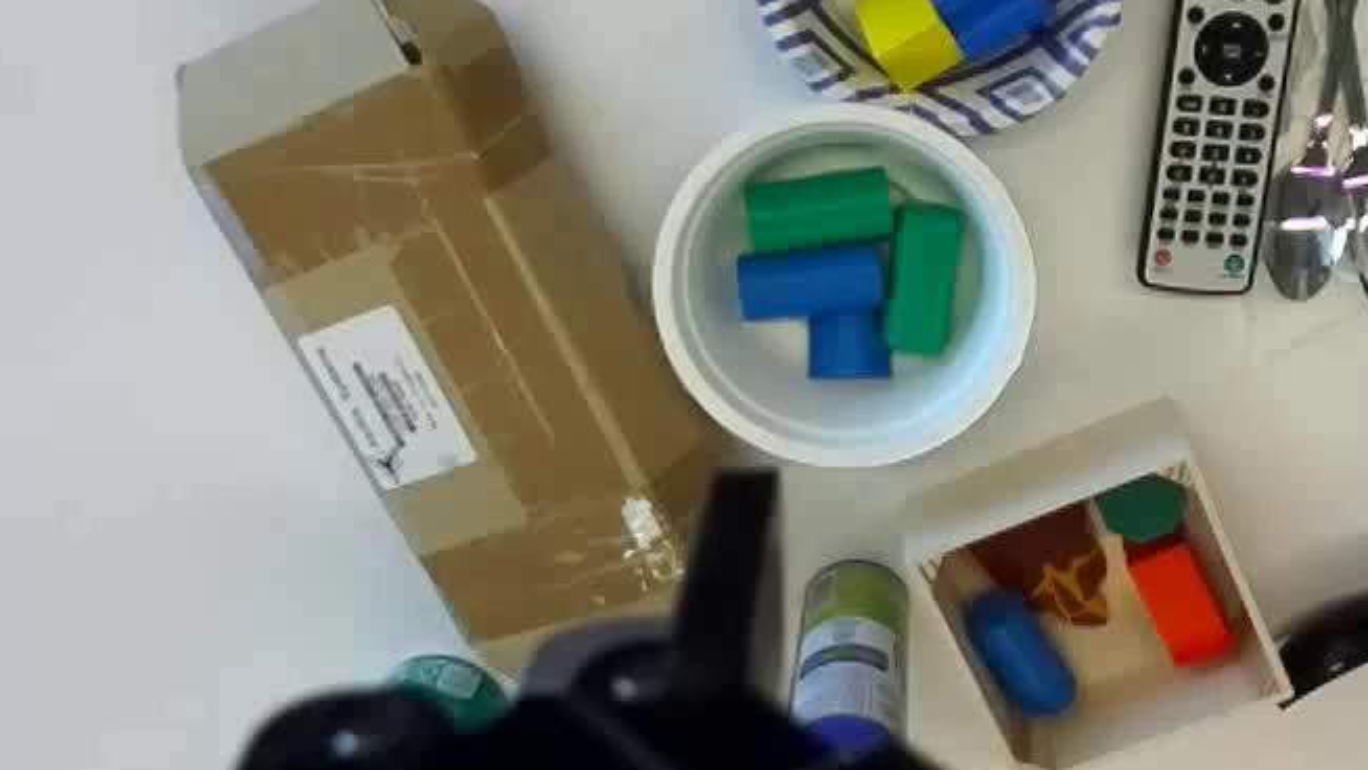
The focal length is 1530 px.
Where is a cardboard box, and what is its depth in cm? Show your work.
Pixel: (448, 306)
Edge pixels: (302, 15), (615, 612)
Span in the image = √((615 - 302)² + (612 - 15)²) = 674 px
True span ≈ 27.2 cm
Distance = focal length · true span / span in the image = 1530 · 27.2 / 674 = 61.7 cm
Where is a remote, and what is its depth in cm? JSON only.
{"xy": [1235, 38], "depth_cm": 64.0}
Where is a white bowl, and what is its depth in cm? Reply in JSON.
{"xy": [804, 406], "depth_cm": 66.7}
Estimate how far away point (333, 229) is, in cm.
60.8
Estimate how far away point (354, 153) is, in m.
0.592
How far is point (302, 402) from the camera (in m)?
0.709
